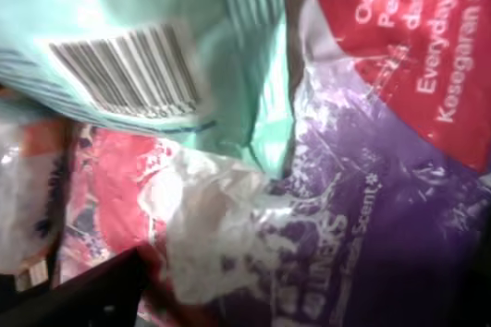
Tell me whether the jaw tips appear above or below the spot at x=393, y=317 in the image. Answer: above
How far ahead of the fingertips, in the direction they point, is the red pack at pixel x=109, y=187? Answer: 1.0 centimetres
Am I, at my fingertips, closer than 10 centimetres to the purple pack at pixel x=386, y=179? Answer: yes
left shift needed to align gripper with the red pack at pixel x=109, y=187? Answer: yes
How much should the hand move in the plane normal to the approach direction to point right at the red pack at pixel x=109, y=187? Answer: 5.5 centimetres left / 2.3 centimetres up
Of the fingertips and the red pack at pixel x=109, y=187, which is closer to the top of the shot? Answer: the red pack at pixel x=109, y=187
